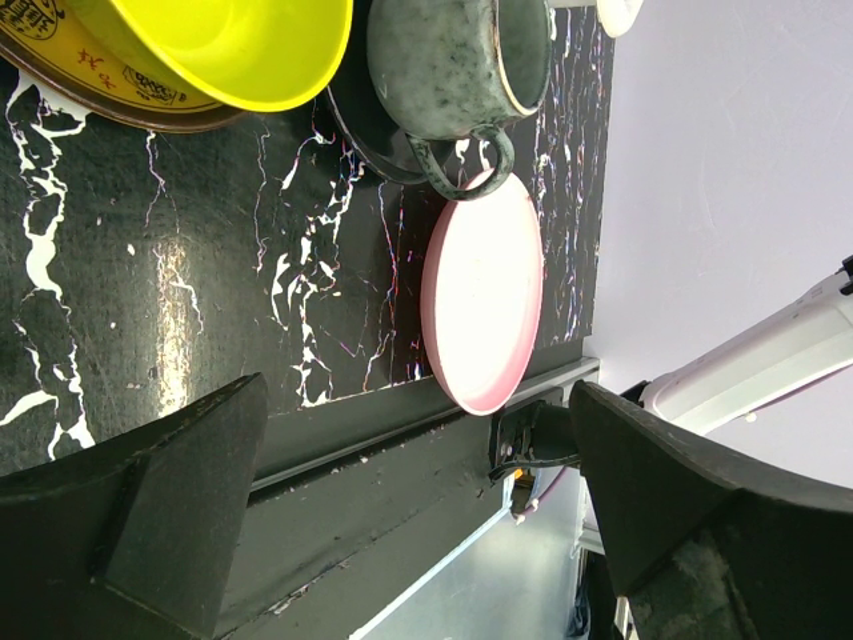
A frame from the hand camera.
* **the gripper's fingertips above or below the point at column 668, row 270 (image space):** Below.
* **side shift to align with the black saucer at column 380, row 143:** 0.03 m to the left.
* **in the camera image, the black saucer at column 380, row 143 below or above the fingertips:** Above.
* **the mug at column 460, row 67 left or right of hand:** Right.
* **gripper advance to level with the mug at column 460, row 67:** 0.18 m.
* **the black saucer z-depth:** 0.31 m.
